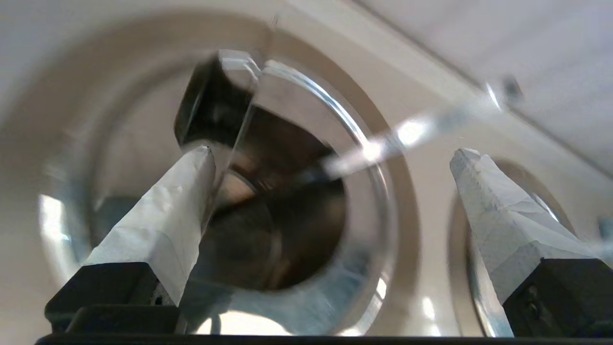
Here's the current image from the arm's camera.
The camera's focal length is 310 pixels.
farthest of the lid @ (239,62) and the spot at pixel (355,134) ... The spot at pixel (355,134)
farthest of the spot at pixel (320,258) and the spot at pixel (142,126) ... The spot at pixel (320,258)
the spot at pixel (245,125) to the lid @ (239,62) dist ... 5.5 centimeters
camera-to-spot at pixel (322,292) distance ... 24.8 centimeters
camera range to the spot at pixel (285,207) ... 25.3 centimeters
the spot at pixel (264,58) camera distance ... 27.2 centimeters
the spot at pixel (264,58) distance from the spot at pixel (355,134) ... 10.9 centimeters
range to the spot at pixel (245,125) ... 25.1 centimeters
